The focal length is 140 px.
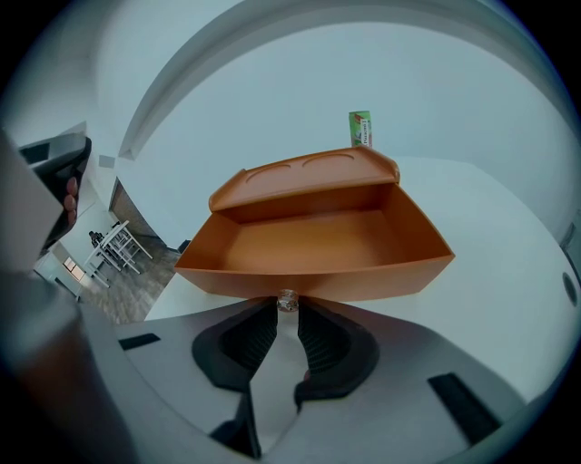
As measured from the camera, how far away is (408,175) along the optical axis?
0.831ft

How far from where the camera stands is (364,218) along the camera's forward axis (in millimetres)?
176

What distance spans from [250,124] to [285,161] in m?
0.556

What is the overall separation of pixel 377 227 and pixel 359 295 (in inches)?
3.88

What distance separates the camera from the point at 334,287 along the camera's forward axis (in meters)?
0.105

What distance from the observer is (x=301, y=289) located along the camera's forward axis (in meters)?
0.108

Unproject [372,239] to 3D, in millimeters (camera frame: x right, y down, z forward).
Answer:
(101, 12, 151)

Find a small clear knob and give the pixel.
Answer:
(287, 300)

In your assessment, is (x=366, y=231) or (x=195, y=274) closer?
(x=195, y=274)

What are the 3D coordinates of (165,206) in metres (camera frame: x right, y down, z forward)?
(-1.505, -0.294, 1.324)

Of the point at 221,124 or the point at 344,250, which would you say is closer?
the point at 344,250

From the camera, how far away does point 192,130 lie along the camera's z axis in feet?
2.116

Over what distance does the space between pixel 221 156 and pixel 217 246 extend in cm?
79.2

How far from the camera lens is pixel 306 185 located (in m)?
0.155

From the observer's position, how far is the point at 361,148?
0.196 meters

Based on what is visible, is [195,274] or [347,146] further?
[347,146]

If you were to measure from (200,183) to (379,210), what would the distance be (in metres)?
1.178

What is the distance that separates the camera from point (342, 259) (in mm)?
145
